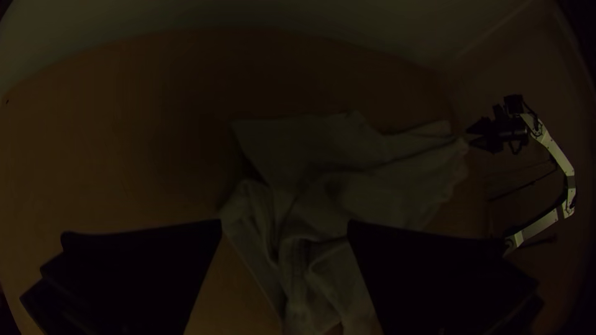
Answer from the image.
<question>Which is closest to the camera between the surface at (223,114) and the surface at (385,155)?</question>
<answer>The surface at (223,114)</answer>
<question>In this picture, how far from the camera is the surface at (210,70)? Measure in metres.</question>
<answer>Approx. 0.223 m</answer>
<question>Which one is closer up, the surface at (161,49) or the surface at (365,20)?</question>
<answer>The surface at (161,49)</answer>
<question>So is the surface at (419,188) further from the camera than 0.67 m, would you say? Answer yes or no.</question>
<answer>No</answer>
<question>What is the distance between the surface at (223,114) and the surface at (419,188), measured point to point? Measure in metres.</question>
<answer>Approx. 0.321 m</answer>
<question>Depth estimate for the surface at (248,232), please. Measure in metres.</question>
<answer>Approx. 0.177 m</answer>
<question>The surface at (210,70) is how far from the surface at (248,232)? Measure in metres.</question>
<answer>Approx. 0.186 m</answer>
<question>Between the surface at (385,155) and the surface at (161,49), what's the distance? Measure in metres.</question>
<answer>Approx. 0.344 m</answer>
